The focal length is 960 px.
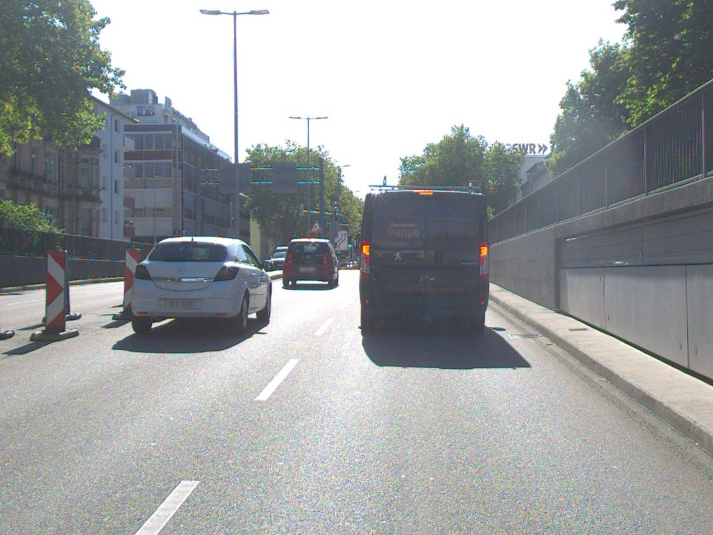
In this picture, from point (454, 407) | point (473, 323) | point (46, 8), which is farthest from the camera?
point (46, 8)

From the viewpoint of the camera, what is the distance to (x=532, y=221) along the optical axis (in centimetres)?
2327

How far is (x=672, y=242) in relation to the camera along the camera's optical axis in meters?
10.3

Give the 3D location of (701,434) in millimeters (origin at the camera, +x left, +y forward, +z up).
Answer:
(-2623, 7184, -1213)

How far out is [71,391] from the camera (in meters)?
9.58

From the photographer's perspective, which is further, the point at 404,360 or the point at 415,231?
the point at 415,231

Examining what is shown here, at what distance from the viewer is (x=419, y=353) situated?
1263 cm

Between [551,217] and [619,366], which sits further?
[551,217]

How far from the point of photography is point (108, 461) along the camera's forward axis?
6729 millimetres

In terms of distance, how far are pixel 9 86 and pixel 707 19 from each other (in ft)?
90.7

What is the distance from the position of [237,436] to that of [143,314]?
264 inches

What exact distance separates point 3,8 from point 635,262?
2901cm

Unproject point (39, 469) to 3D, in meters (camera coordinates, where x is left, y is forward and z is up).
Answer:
(2.03, 6.39, -1.23)

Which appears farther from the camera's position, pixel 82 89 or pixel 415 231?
pixel 82 89

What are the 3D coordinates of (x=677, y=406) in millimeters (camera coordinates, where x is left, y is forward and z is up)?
(-2681, 7908, -1110)

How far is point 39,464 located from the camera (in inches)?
254

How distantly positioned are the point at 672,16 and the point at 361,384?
22.2m

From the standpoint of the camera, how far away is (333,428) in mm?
7771

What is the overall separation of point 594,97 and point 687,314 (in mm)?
48186

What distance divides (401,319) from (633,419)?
24.2 ft

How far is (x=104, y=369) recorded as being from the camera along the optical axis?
36.5 ft

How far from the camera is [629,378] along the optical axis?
31.5 feet

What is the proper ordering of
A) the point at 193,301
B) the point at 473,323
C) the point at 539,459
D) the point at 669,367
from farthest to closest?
the point at 473,323
the point at 193,301
the point at 669,367
the point at 539,459
